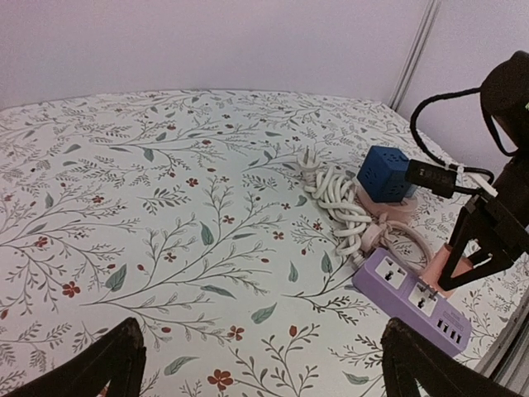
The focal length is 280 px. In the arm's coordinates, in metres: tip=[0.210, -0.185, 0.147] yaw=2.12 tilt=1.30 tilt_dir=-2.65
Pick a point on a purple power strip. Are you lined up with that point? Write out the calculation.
Purple power strip: pixel (384, 280)
Where the gripper would land if lowered vertically: (221, 395)
Offset right in the picture ~ 0.160 m
Offset up in the picture ~ 0.111 m
Picture right, in the arm's axes = (cos(yaw), sin(yaw)) = (cos(2.12), sin(2.12)) = (-0.522, 0.853)
Picture up, in the arm's axes = (-sin(yaw), cos(yaw)) = (-0.853, -0.522)
Move = offset right * picture right + offset up * picture up = 0.160 * (-0.522, 0.853) + 0.111 * (-0.853, -0.522) = (-0.178, 0.079) m
New position = tip + move = (0.210, -0.185) + (-0.178, 0.079) = (0.032, -0.106) m
Distance to move = sqrt((-0.178)**2 + 0.079**2) = 0.195 m
Lined up (within 0.02 m)? 0.195 >= 0.02, so no
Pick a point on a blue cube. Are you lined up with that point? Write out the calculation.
Blue cube: pixel (383, 171)
Where the gripper would land if lowered vertically: (221, 395)
Offset right in the picture ~ 0.179 m
Offset up in the picture ~ 0.250 m
Picture right, in the arm's axes = (cos(yaw), sin(yaw)) = (cos(2.12), sin(2.12)) = (-0.522, 0.853)
Picture up, in the arm's axes = (-sin(yaw), cos(yaw)) = (-0.853, -0.522)
Move = offset right * picture right + offset up * picture up = 0.179 * (-0.522, 0.853) + 0.250 * (-0.853, -0.522) = (-0.307, 0.022) m
New position = tip + move = (0.210, -0.185) + (-0.307, 0.022) = (-0.097, -0.163) m
Distance to move = sqrt((-0.307)**2 + 0.022**2) = 0.308 m
Lined up (within 0.02 m)? 0.308 >= 0.02, so no
